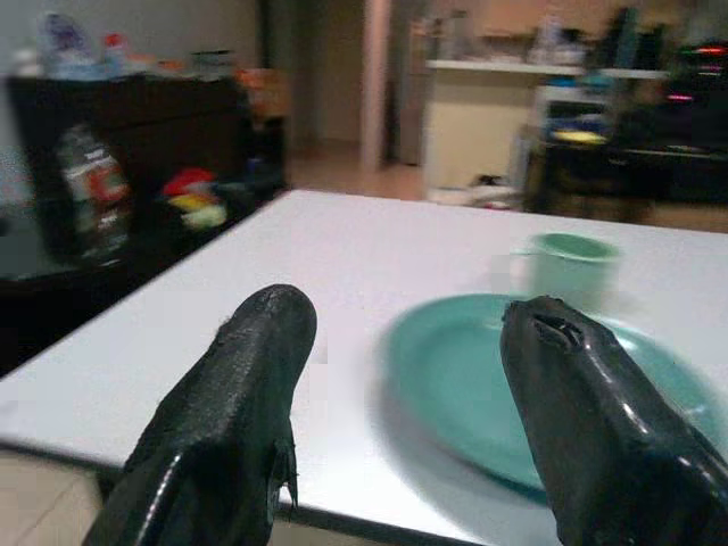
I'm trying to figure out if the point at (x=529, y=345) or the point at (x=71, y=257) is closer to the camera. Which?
point at (x=529, y=345)
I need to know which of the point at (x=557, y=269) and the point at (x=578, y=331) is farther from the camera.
point at (x=557, y=269)
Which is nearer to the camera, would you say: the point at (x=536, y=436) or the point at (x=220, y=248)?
point at (x=536, y=436)
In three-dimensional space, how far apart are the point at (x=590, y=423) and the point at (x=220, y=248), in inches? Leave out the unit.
22.2
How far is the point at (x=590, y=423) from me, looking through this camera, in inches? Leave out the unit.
2.5
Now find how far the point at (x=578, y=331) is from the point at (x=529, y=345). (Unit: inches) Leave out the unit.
0.4
